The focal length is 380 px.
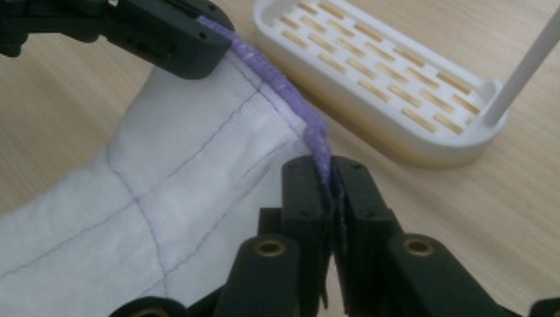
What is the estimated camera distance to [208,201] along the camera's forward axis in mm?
141

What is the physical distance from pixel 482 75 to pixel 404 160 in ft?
0.277

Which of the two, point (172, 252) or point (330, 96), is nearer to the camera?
point (172, 252)

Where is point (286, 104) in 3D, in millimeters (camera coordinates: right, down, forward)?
(2, -18, 125)

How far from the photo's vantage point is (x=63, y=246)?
18.3cm

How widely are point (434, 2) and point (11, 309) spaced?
31.2cm

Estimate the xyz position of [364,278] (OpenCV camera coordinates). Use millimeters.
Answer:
(17, 24, 75)

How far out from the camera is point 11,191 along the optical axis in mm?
217

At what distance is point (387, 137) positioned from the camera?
210 mm

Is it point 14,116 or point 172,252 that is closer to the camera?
point 172,252

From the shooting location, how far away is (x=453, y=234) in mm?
191

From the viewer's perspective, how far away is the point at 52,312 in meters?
0.164

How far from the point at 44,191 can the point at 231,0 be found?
18.2cm

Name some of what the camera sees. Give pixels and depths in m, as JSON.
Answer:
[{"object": "towel", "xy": [134, 213], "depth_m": 0.174}]

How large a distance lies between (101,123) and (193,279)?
13.8cm

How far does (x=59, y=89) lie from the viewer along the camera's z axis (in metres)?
0.251

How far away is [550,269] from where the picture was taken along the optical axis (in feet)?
0.591

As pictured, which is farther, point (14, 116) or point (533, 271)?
point (14, 116)
